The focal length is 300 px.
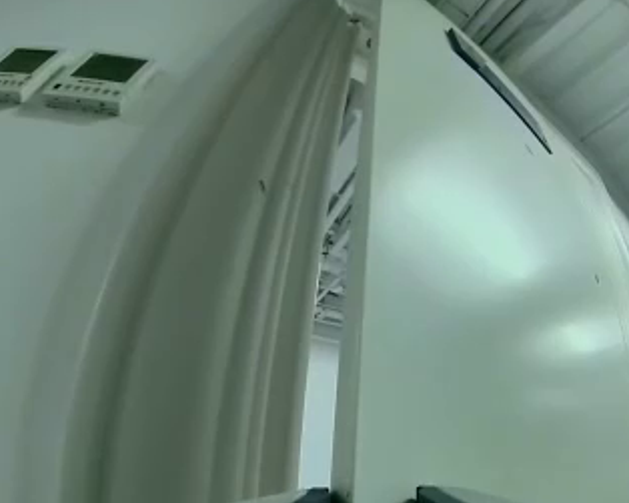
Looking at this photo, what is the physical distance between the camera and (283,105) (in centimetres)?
30.6

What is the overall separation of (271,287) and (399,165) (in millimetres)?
110

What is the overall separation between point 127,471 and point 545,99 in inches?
63.78

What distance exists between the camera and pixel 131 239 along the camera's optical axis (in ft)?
0.644

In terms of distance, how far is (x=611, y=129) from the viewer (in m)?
1.043

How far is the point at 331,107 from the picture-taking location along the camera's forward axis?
31.4 centimetres

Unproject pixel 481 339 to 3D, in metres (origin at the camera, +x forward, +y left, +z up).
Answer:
(0.130, -0.082, -0.040)

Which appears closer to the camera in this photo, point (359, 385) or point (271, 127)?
point (359, 385)

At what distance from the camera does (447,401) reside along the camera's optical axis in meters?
0.109

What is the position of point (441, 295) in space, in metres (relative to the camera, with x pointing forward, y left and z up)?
(0.133, -0.059, -0.019)

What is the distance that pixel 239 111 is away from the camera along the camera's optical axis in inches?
11.48

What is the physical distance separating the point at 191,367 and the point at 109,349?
0.049 m

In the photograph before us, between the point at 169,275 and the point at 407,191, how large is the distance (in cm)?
14.9

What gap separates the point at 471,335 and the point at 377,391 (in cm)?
6.0

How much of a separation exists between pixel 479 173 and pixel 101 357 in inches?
10.83

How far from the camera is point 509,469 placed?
0.101m

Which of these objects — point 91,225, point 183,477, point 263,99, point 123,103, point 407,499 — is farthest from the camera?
point 263,99

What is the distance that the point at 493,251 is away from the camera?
168 mm

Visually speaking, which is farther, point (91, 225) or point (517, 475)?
point (91, 225)

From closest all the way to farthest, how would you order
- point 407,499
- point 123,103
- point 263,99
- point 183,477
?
1. point 407,499
2. point 183,477
3. point 123,103
4. point 263,99

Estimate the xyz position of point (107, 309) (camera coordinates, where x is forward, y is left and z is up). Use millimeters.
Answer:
(167, 125, -28)

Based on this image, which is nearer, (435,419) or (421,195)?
(435,419)

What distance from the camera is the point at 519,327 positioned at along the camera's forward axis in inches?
5.74
